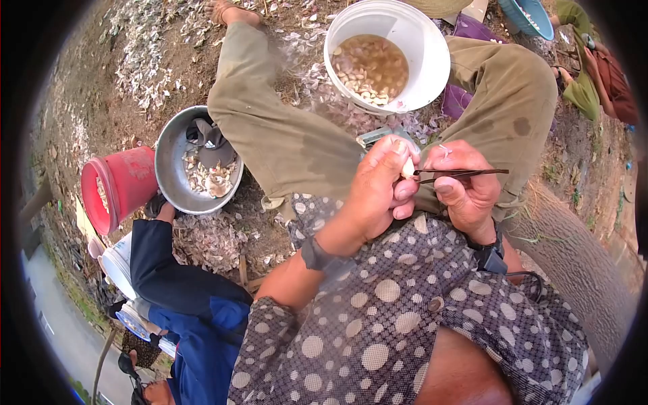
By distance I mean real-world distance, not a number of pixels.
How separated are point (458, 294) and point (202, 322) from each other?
29.17 inches

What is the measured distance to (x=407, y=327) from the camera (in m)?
0.158

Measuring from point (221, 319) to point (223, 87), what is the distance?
72.3cm

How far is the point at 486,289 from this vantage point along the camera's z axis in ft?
0.556

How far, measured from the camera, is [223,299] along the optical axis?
0.637 meters

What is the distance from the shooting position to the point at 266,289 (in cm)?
31.3

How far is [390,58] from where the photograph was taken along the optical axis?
0.504 metres

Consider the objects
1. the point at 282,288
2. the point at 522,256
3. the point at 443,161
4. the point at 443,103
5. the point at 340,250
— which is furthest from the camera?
the point at 522,256

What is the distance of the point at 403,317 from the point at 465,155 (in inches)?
6.61

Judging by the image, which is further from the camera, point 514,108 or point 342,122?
point 342,122

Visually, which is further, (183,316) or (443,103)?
(443,103)

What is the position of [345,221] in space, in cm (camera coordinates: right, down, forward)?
(1.2, 1.5, 24.1)

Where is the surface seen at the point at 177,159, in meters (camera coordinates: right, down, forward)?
(-0.623, -0.195, 0.631)

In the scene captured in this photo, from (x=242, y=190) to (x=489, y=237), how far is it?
2.688 ft

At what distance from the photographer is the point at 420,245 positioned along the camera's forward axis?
24.5cm

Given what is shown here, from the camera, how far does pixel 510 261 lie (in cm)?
25.5

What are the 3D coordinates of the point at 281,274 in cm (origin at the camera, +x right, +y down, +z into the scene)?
(-8.4, 10.1, 30.4)

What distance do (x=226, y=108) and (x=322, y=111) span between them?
0.375 metres

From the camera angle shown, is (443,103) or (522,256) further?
(522,256)

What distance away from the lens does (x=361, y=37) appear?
0.467m

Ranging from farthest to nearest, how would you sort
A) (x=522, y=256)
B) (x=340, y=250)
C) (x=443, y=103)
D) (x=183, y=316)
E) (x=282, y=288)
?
(x=522, y=256) > (x=443, y=103) > (x=183, y=316) > (x=282, y=288) > (x=340, y=250)

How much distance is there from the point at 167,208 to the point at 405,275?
3.031 feet

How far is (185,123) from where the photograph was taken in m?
0.586
